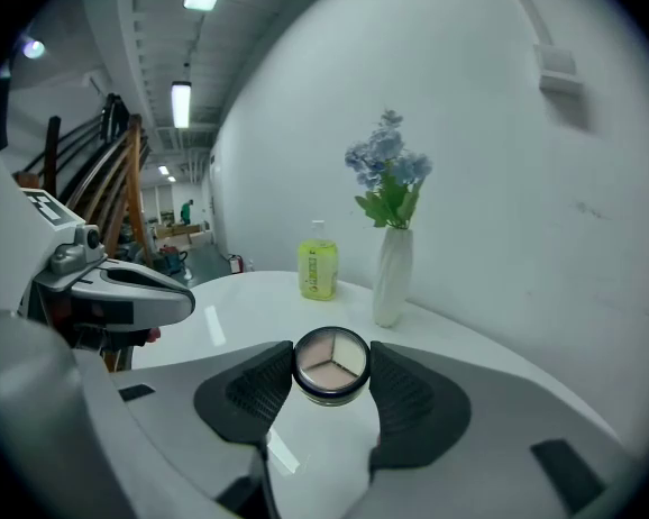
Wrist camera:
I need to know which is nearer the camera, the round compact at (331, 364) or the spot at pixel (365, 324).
The round compact at (331, 364), by the look of it.
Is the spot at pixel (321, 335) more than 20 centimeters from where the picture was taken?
No.
